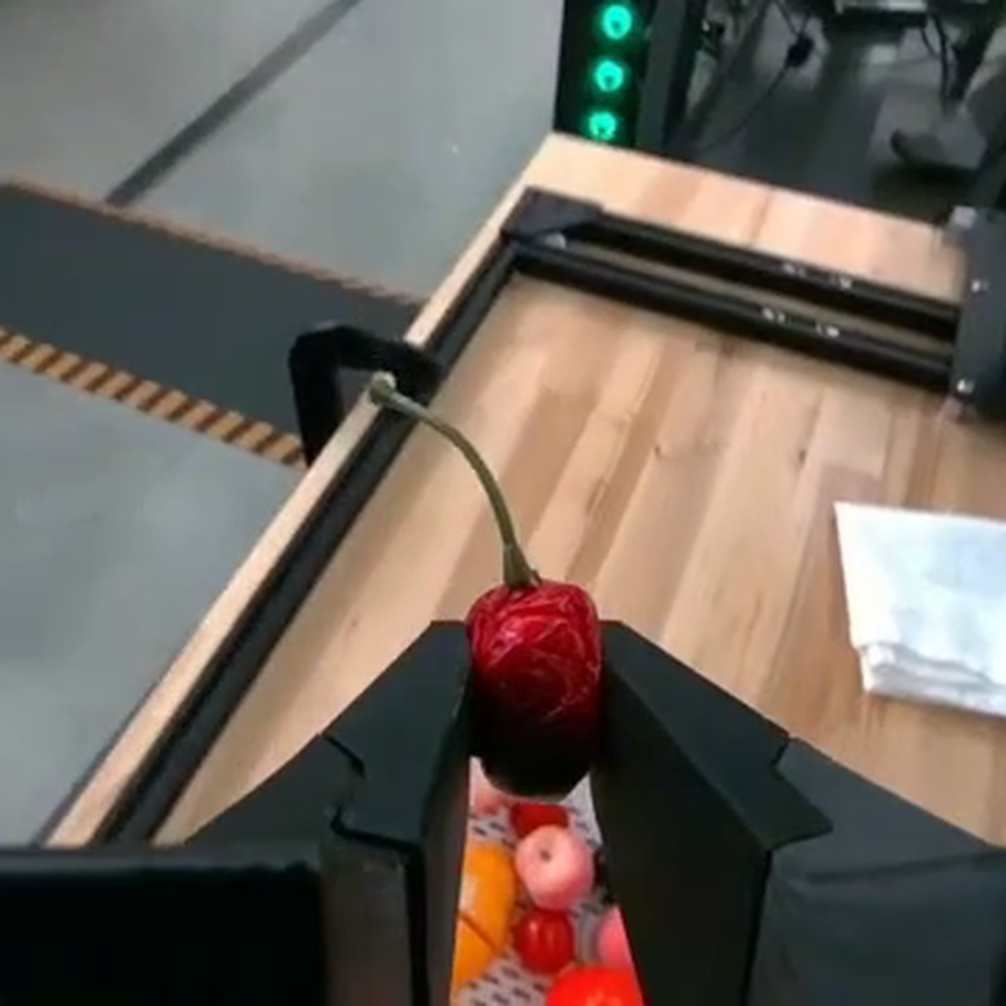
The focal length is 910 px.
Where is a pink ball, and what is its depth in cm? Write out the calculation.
Position in the image: (554, 864)
Endpoints: (554, 828), (554, 909)
Apparent size = 909 - 828 = 81 px
Physical size ≈ 3.2 cm
Depth = focal length · physical size / apparent size = 910 · 3.2 / 81 = 36.0 cm
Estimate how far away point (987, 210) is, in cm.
67.8
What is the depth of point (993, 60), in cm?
234.7
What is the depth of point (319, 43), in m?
2.716
